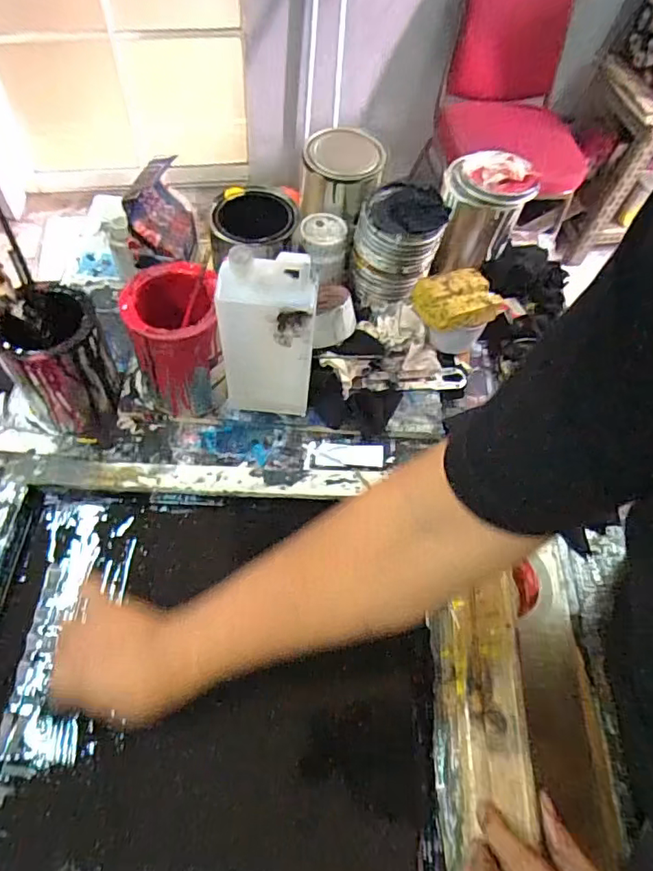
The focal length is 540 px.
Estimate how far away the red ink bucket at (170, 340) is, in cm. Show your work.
Edges: (165, 263), (175, 417)
Actual size ≈ 17.8 cm
Size in the image = sqrt((175 - 165)^2 + (417 - 263)^2) = 154 px
Distance = focal length * actual size / size in the image = 540 * 17.8 / 154 = 62.4 cm
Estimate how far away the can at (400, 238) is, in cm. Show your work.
Edges: (417, 184), (370, 310)
Actual size ≈ 17.5 cm
Size in the image = sqrt((417 - 370)^2 + (310 - 184)^2) = 134 px
Distance = focal length * actual size / size in the image = 540 * 17.5 / 134 = 70.5 cm
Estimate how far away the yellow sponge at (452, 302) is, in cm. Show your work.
Edges: (418, 315), (500, 295)
Actual size ≈ 10.5 cm
Size in the image = sqrt((500 - 418)^2 + (315 - 295)^2) = 84 px
Distance = focal length * actual size / size in the image = 540 * 10.5 / 84 = 67.5 cm
